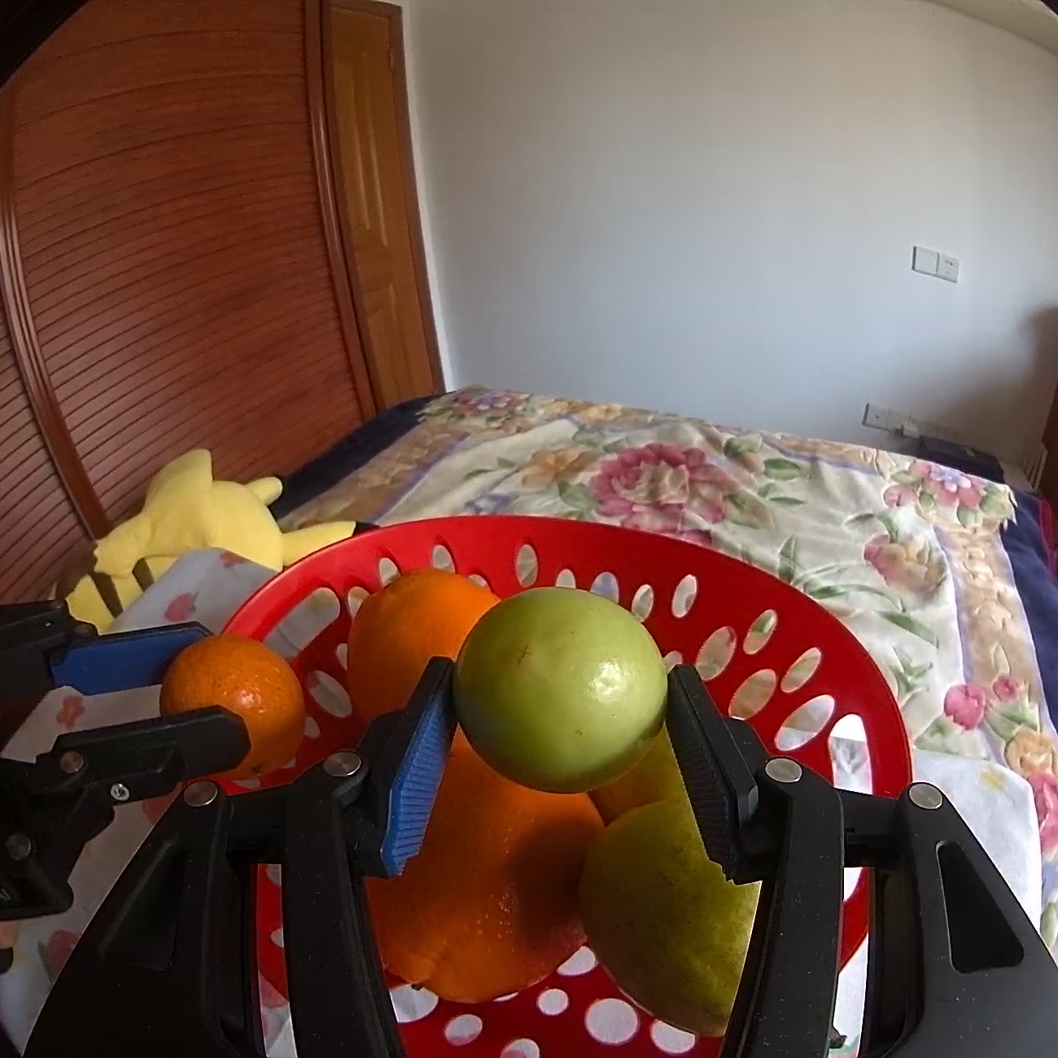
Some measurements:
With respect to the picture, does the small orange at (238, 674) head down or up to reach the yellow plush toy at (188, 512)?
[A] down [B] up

[B]

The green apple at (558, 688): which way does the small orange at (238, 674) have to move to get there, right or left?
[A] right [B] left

[A]

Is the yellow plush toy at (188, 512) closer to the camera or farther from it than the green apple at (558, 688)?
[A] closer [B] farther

[B]

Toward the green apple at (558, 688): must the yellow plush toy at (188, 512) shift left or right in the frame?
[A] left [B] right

[B]

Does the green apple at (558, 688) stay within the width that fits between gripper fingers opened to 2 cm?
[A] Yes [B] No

[B]

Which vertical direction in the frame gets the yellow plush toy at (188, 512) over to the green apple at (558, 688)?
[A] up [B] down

[B]

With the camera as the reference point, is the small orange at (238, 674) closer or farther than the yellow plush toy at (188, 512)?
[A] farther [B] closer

[B]

